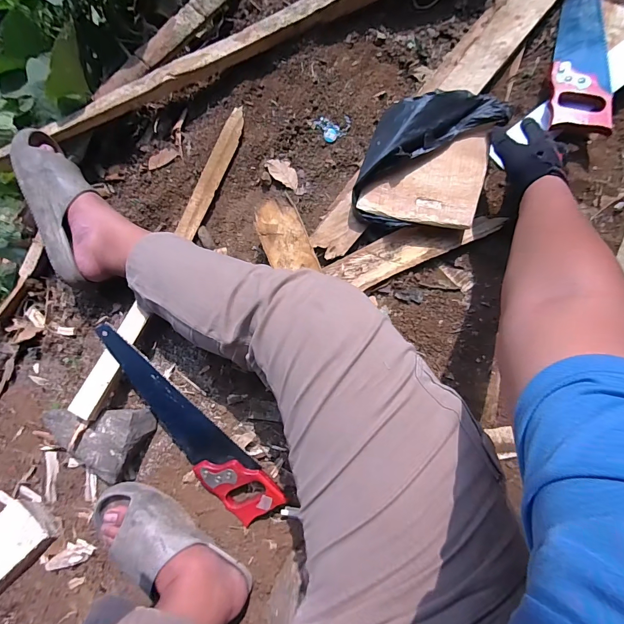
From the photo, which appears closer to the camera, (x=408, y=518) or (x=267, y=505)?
(x=408, y=518)

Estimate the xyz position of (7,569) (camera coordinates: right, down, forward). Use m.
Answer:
(-0.221, 0.187, 0.252)

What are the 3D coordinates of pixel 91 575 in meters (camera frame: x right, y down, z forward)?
(-0.398, 0.476, 0.625)

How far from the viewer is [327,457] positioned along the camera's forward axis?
0.362 m

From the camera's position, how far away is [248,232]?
2.098ft

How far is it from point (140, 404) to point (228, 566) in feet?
1.003

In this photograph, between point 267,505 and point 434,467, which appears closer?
point 434,467

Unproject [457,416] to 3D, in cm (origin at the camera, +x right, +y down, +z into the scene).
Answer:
(15.2, 10.8, 36.0)

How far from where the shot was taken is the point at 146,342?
60.5 cm

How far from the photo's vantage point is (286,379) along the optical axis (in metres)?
0.399

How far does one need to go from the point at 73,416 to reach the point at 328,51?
2.645 ft

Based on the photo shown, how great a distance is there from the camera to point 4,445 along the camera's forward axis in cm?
70.7

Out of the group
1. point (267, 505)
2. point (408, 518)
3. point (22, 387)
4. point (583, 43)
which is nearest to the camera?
point (408, 518)

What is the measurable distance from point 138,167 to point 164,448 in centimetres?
55.3

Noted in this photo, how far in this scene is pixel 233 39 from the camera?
2.143 feet

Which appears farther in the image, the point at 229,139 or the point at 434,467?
the point at 229,139

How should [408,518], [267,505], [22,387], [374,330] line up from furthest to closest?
[22,387] > [267,505] > [374,330] > [408,518]

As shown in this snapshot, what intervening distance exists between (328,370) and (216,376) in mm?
307

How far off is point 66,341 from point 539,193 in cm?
83.5

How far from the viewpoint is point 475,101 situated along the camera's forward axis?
0.562 m

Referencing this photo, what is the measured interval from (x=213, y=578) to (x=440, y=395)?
1.455ft

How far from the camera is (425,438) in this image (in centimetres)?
34.7

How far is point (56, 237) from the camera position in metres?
0.593
